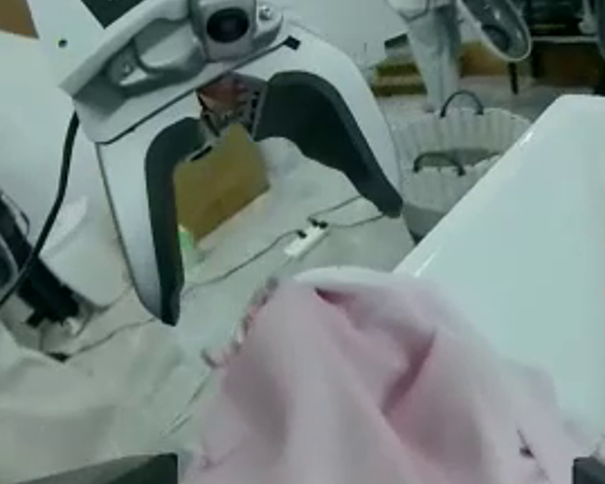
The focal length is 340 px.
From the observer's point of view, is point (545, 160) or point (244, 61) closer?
point (244, 61)

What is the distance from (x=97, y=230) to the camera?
1727 mm

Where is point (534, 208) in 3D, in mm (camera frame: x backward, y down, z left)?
(-363, -51, -284)

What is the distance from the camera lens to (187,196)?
6.153 ft

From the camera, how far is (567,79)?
197.1 centimetres

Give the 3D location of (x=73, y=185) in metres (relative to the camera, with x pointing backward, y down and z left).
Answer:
(-2.025, -0.384, 1.453)

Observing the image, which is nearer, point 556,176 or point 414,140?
point 556,176

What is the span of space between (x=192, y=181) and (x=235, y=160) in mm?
270

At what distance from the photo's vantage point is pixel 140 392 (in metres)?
1.256

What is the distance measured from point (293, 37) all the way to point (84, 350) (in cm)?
201.3

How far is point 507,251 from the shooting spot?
340mm

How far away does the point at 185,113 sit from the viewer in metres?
0.144

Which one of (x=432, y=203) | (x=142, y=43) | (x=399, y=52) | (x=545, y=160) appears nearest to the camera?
(x=142, y=43)

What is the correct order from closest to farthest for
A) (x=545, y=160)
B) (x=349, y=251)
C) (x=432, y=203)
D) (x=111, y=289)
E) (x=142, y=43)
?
(x=142, y=43) < (x=545, y=160) < (x=432, y=203) < (x=349, y=251) < (x=111, y=289)

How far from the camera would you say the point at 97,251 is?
5.673ft

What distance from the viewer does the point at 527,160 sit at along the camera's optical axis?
359 mm

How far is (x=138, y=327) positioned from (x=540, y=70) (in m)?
3.152

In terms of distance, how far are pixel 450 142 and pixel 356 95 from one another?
3.458 ft

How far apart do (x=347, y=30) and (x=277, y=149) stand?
67.35 inches

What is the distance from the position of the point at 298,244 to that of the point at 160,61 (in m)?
1.372

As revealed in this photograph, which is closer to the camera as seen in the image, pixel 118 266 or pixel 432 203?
pixel 432 203

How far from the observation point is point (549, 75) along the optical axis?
81.40 inches

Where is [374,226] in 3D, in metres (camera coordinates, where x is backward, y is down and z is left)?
(-1.424, -0.071, -0.302)
